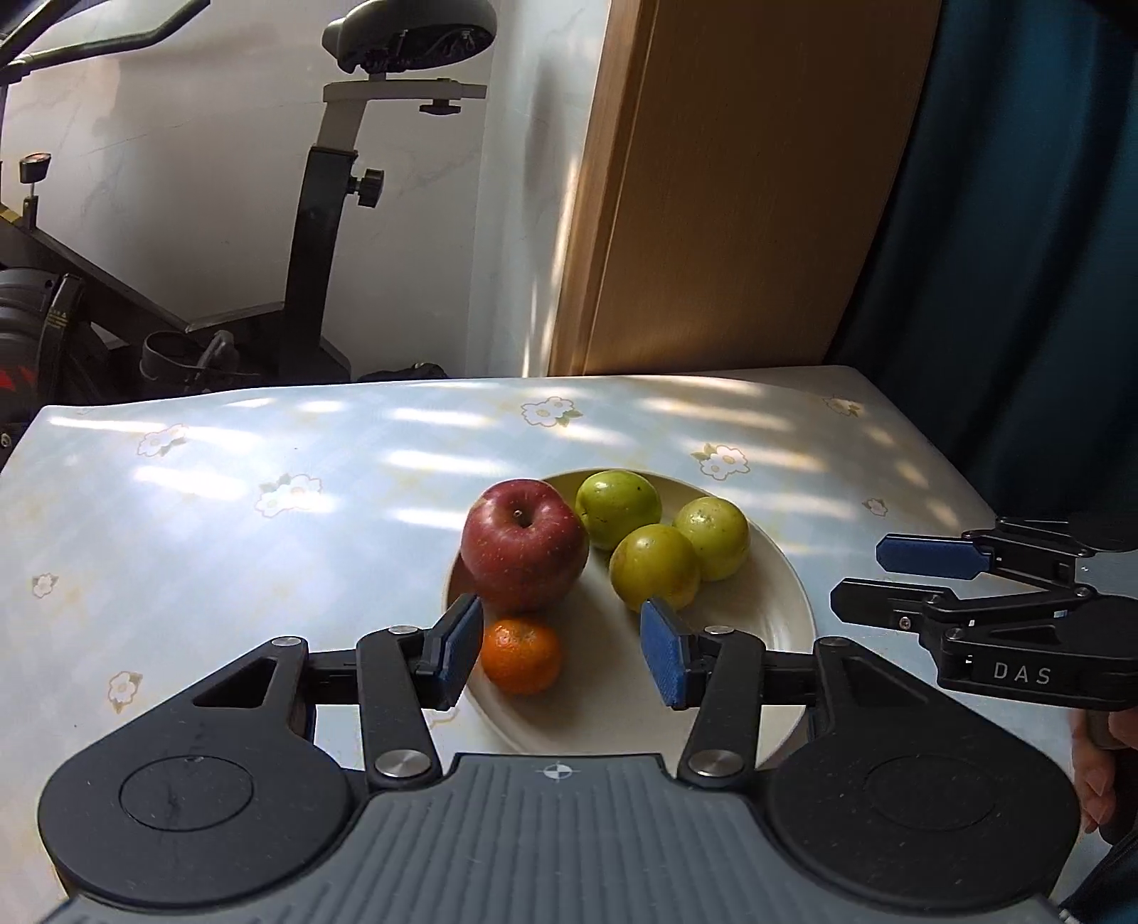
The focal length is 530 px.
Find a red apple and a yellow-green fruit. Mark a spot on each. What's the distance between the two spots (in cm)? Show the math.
Red apple: pixel (523, 550), depth ~ 23.3 cm
Yellow-green fruit: pixel (653, 559), depth ~ 25.6 cm
Offset across the image ~ 6.2 cm
Depth offset = 25.6 - 23.3 = 2.3 cm
Distance = sqrt(offset across the image**2 + depth offset**2) = sqrt(6.2**2 + 2.3**2) = 6.6 cm
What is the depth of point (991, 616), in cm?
13.1
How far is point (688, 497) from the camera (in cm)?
32.4
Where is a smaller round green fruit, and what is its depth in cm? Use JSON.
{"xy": [618, 502], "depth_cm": 28.5}
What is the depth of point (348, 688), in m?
0.093
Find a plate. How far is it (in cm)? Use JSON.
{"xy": [602, 707], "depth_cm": 23.8}
